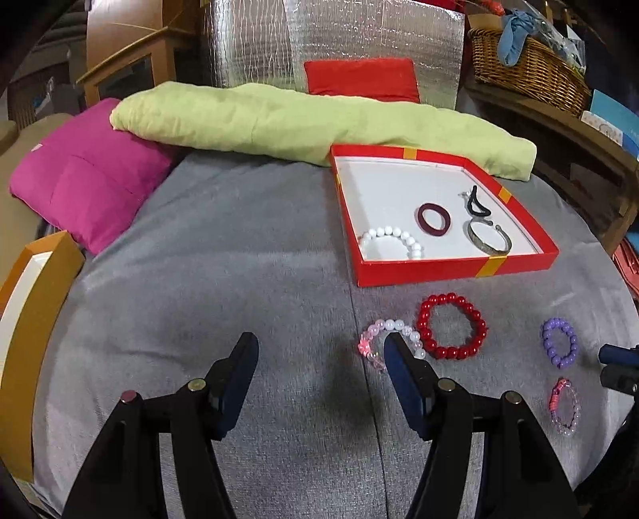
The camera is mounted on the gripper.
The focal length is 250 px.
> Taking depth into account, what's the distance between pixel x=419, y=273 and pixel x=419, y=187?
It comes to 0.178m.
> Pixel x=419, y=187 — depth?
The camera is 0.312m from pixel x=419, y=187.
> Which is further into the scene, pixel x=276, y=459 or pixel x=466, y=313?
Pixel x=466, y=313.
> Which is closer: pixel x=348, y=181, pixel x=419, y=273?
Pixel x=419, y=273 is nearer the lens.
